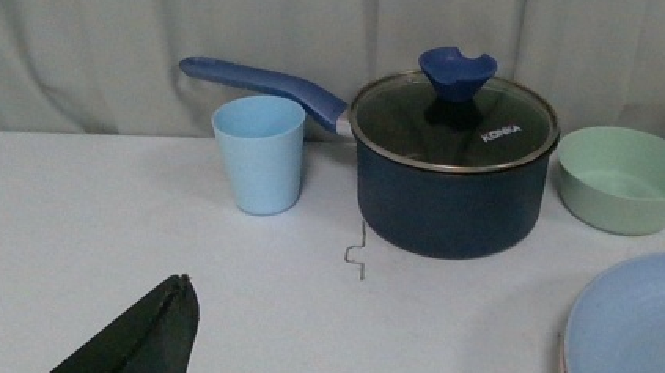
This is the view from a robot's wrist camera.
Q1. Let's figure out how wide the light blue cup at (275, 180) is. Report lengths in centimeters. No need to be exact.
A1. approximately 6 cm

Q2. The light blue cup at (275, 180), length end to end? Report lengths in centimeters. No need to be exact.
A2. approximately 10 cm

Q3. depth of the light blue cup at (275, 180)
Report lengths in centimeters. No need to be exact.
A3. approximately 53 cm

